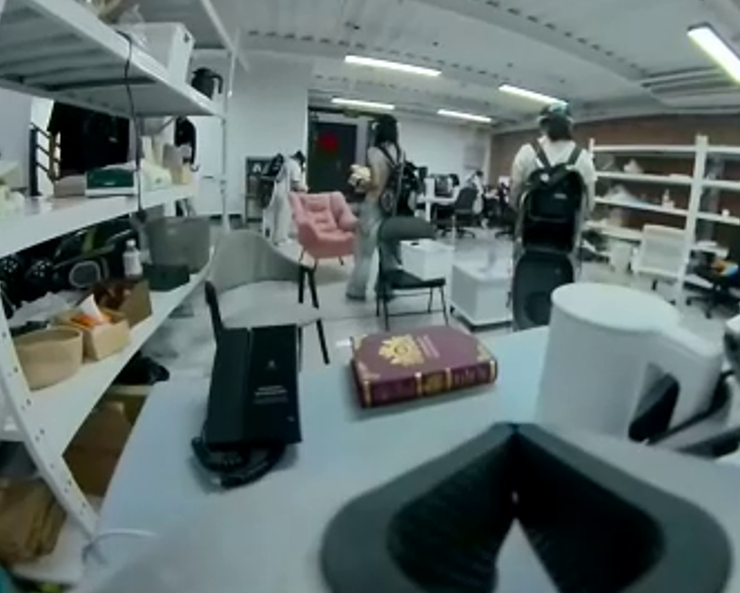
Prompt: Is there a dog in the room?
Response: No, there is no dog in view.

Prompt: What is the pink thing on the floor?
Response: An armchair.

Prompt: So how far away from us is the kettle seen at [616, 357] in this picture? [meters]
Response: Roughly 0.24 m

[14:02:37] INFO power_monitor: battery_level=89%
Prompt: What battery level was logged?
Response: The logged battery level was 89%.

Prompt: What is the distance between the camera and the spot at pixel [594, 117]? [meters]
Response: Roughly 4.08 m

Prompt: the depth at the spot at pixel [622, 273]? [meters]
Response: Roughly 3.51 m

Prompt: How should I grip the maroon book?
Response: Grip it firmly by the spine and the opposite edge so it stays closed.

